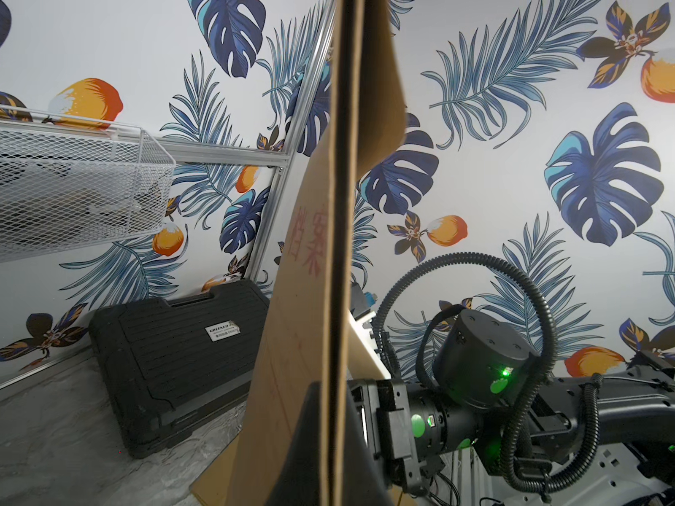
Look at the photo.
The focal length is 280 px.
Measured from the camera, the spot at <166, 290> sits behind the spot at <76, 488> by 320 millimeters.
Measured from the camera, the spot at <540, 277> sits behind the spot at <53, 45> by 316 millimeters.
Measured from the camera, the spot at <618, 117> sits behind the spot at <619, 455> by 229 millimeters.
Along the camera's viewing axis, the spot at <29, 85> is 322 millimeters out.
